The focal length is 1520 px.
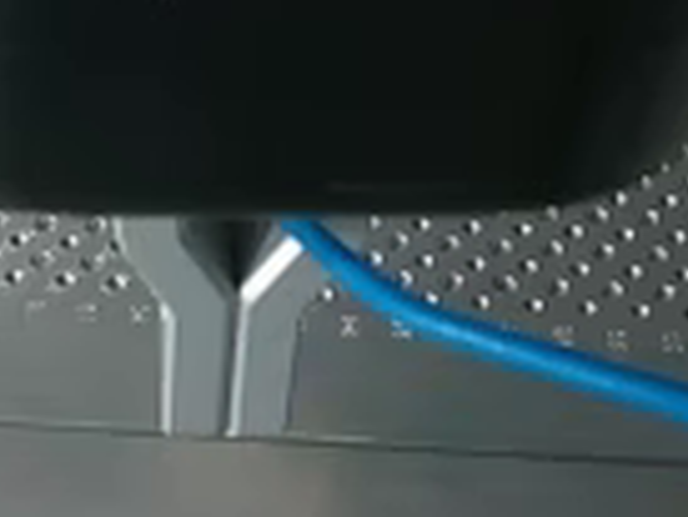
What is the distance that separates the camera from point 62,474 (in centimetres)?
51.9

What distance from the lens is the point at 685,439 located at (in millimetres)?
566

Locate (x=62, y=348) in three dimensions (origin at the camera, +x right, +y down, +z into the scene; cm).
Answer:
(-10.3, 3.3, 55.7)

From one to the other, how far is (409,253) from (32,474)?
0.180 m

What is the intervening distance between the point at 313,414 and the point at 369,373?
1.13 inches

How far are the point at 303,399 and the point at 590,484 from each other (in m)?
0.103

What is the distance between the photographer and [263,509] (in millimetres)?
521

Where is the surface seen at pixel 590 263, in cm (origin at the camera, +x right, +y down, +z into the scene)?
(9.5, 0.3, 62.1)

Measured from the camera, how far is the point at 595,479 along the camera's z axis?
0.549m

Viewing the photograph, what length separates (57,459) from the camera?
523mm

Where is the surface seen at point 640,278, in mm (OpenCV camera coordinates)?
(113, 8, 618)

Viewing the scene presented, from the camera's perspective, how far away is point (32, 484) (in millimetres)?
514

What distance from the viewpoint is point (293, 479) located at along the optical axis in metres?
0.531

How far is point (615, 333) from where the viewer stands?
59.6cm

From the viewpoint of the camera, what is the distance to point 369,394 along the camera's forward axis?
56.1cm
